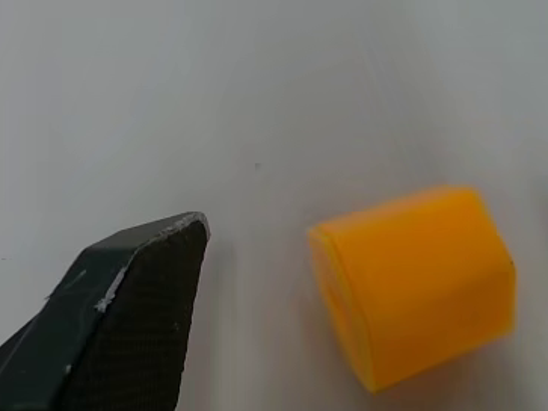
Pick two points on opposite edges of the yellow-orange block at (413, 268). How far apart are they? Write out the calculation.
True size ≈ 2.9 cm
Endpoints: (389, 203), (447, 361)
Size in the image = sqrt((447 - 389)^2 + (361 - 203)^2) = 168 px
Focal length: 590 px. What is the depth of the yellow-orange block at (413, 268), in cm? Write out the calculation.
Distance = focal length * true size / size in the image = 590 * 2.9 / 168 = 10.2 cm
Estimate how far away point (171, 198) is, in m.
0.132
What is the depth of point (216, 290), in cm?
12.2
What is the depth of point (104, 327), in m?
0.063
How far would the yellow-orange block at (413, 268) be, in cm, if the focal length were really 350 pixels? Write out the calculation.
Distance = focal length * true size / size in the image = 350 * 2.9 / 168 = 6.0 cm
